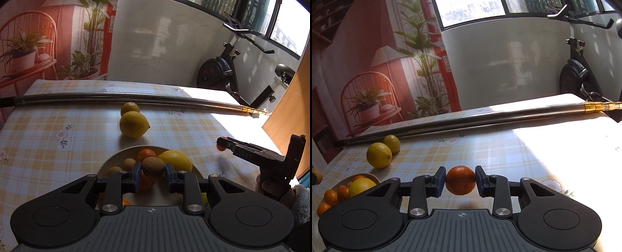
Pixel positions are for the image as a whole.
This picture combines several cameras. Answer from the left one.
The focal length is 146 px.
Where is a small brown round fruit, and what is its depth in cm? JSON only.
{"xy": [153, 166], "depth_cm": 13.8}
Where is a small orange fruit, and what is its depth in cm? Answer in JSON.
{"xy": [221, 148], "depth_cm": 31.2}
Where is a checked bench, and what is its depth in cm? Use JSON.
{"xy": [58, 135], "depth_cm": 27.1}
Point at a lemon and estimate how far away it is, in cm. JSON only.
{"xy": [177, 160], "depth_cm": 23.2}
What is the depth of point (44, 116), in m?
0.30
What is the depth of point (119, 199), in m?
0.07
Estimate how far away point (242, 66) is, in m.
1.18
